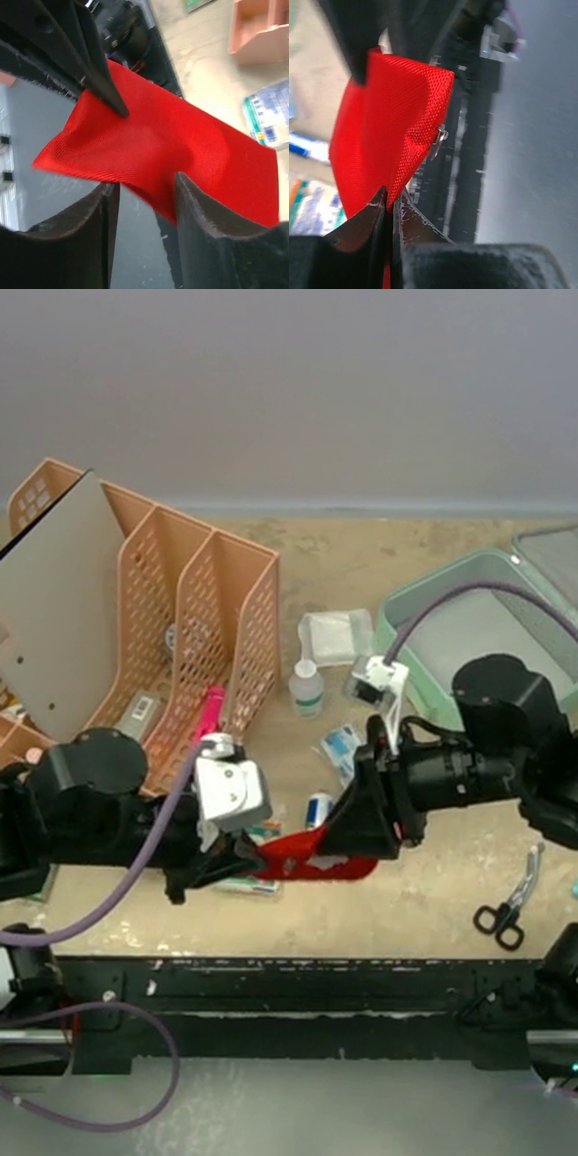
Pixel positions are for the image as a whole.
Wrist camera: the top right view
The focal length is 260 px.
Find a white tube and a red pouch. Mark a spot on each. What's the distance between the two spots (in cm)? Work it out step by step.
White tube: pixel (305, 146), depth ~ 37.8 cm
Red pouch: pixel (389, 132), depth ~ 12.9 cm
Gap across the image ~ 14.2 cm
Depth gap = 37.8 - 12.9 = 24.9 cm
Straight-line distance = sqrt(gap across the image**2 + depth gap**2) = sqrt(14.2**2 + 24.9**2) = 28.7 cm
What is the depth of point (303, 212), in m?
0.375
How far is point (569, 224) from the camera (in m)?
0.411
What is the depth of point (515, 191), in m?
0.416
